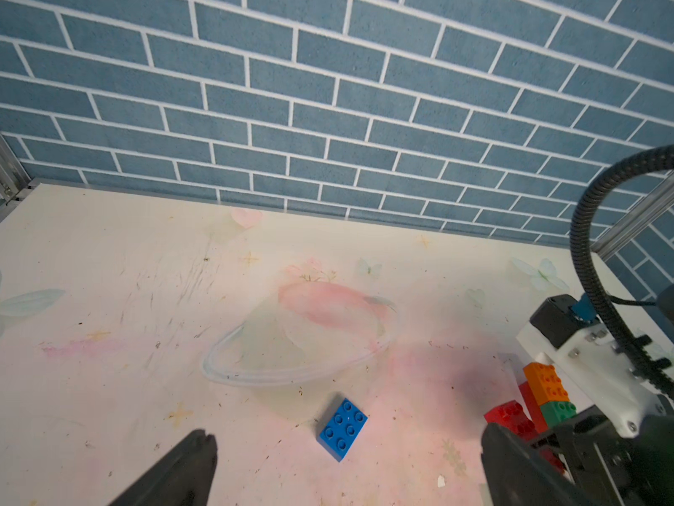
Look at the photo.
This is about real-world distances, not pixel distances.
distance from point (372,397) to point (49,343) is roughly 0.363m
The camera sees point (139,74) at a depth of 0.406m.
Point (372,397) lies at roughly 0.334m from the camera.
